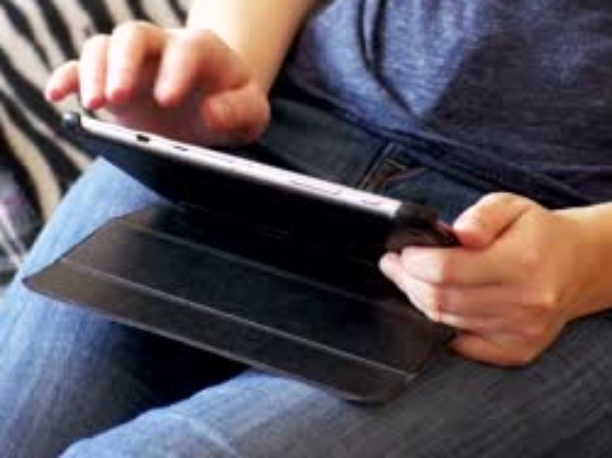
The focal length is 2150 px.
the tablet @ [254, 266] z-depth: 1.11 meters
